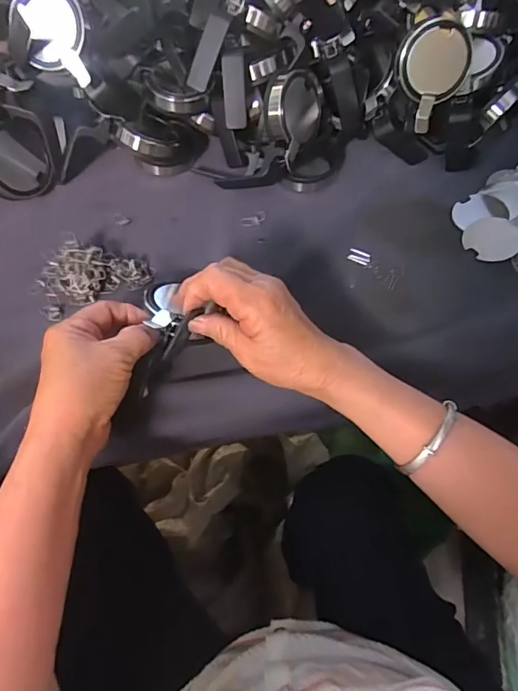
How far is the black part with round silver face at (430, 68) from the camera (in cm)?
44.8
